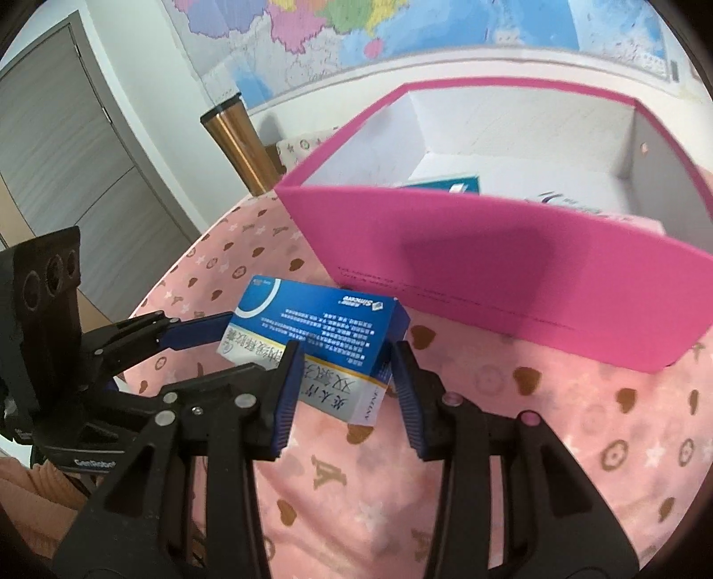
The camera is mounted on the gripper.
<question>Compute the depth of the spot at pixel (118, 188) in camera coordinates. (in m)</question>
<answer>Roughly 0.915 m from the viewpoint.</answer>
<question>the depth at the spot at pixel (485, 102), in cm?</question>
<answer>23.3 cm or so.</answer>
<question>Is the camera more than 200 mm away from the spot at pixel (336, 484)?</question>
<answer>No</answer>
